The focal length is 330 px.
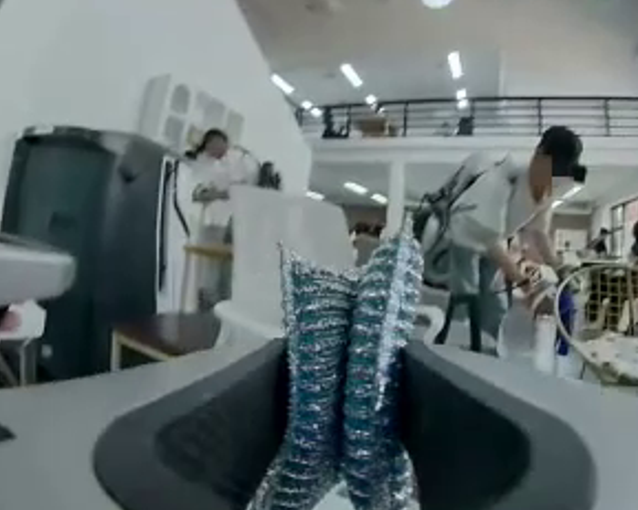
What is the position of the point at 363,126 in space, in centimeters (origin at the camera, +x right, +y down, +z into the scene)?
(84.6, -248.8, 614.1)

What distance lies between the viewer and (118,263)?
3.663 feet

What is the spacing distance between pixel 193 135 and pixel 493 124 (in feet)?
15.33

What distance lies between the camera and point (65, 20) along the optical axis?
1587mm

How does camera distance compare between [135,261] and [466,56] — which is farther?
[466,56]

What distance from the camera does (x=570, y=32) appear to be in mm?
3702

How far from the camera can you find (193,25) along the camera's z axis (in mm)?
2507

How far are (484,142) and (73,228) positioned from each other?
17.647 feet

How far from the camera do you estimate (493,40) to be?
4.40 m

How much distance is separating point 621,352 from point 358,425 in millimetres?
1144

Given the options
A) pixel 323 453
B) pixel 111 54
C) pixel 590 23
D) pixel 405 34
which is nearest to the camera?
pixel 323 453

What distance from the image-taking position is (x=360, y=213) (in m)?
7.17

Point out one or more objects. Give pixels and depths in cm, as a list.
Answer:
- scrubber (345, 383): 9.6 cm

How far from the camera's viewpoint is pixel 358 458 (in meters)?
0.09

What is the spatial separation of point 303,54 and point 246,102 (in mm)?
4089

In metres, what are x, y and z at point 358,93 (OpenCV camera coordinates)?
(0.784, -3.286, 6.264)

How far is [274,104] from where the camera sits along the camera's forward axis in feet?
12.20

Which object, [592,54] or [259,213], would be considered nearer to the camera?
[259,213]
